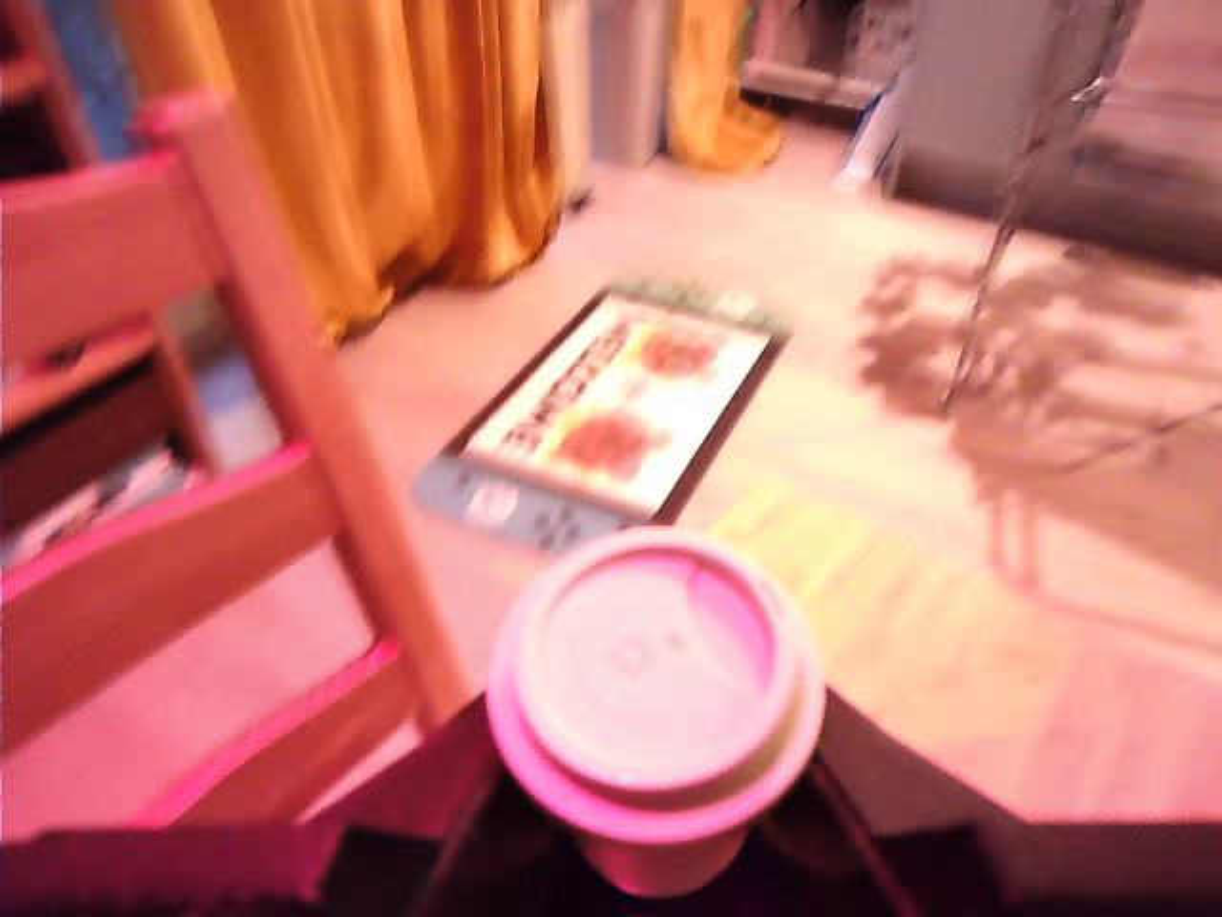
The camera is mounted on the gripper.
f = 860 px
**If you spun the picture half a turn, which of the cup or the doormat would sit higher in the frame?**
the cup

**If someone assumed the doormat was exactly as large as the cup, would they underestimate or overestimate the size of the doormat?**
underestimate

**For the sentence 'the cup is ___ than the doormat', which word would give a wrong statement, bigger or smaller?**
bigger

**Sorting by position in the frame with the highest in the image listed first, which of the cup or the doormat comes first?**
the doormat

